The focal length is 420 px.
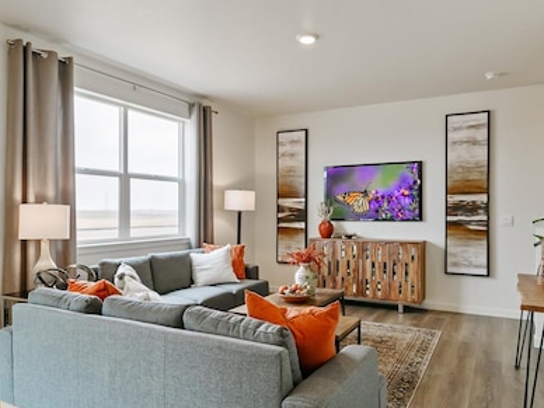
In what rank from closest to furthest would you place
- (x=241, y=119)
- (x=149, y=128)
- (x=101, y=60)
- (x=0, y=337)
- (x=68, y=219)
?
(x=0, y=337) < (x=68, y=219) < (x=101, y=60) < (x=149, y=128) < (x=241, y=119)

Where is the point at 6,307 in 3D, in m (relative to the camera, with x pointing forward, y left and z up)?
(3.20, 1.94, -0.76)

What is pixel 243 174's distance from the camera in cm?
610

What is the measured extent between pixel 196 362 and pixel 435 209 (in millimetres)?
4112

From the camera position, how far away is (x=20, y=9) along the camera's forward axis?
304 cm

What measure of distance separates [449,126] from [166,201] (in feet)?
11.4

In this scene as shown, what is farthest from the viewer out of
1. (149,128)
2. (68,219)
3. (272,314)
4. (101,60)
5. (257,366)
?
(149,128)

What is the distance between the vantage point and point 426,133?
508cm

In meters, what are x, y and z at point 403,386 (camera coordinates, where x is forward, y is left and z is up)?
(2.84, -0.91, -1.26)

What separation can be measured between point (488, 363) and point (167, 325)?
2.66 metres

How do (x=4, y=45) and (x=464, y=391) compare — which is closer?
(x=464, y=391)

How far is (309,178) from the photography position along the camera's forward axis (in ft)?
19.4

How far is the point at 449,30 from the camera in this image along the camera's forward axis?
10.3ft

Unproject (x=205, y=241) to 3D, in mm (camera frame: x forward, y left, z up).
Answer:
(5180, 802, -464)

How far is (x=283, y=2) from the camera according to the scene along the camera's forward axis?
2.79m

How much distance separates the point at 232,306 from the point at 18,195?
6.52 ft

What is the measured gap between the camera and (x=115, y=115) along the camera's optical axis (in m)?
4.41

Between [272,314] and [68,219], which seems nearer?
[272,314]

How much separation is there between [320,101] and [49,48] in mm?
3024

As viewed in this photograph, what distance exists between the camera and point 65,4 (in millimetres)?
2953

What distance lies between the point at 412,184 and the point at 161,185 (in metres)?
3.03

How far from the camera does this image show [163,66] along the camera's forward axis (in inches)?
165

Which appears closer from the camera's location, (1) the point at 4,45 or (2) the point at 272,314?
(2) the point at 272,314
